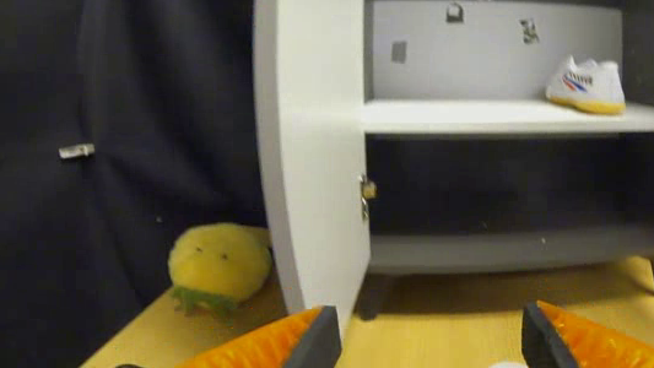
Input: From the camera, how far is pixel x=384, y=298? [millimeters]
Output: 606
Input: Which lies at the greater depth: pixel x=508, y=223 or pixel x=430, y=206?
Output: pixel x=430, y=206
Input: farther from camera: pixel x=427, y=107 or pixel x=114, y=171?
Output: pixel x=114, y=171
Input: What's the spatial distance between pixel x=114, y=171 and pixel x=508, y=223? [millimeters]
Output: 924
